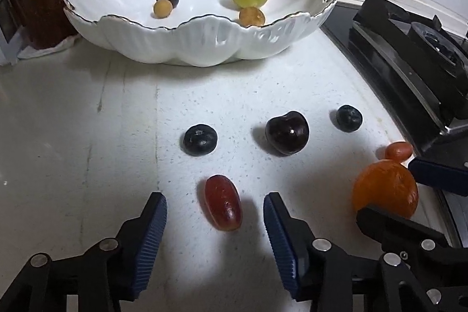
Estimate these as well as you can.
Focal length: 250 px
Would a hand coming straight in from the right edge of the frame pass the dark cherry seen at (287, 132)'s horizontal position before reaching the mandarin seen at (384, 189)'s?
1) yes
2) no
2) no
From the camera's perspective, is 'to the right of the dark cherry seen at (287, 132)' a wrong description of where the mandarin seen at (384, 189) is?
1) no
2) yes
1) no
